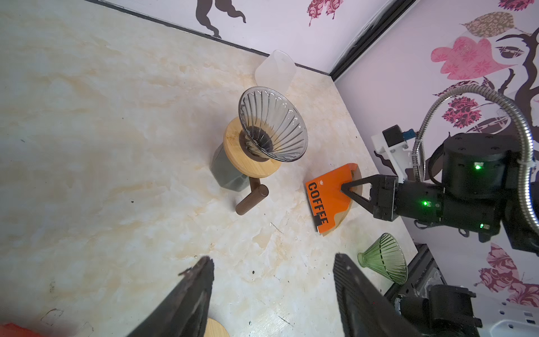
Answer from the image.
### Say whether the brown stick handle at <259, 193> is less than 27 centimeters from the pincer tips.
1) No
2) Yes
2

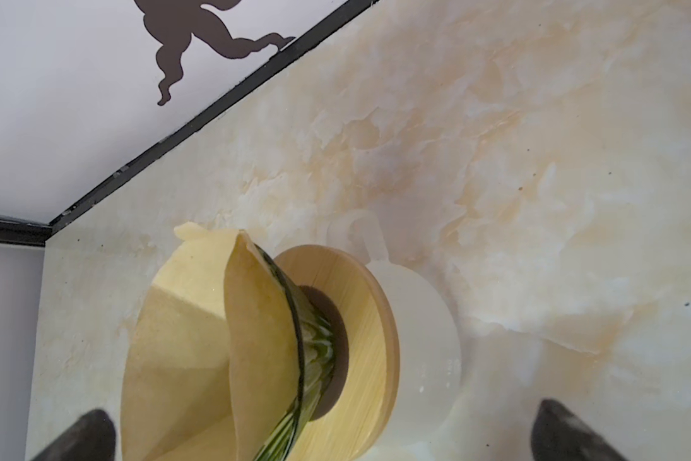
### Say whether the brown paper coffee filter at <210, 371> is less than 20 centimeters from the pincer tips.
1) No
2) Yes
2

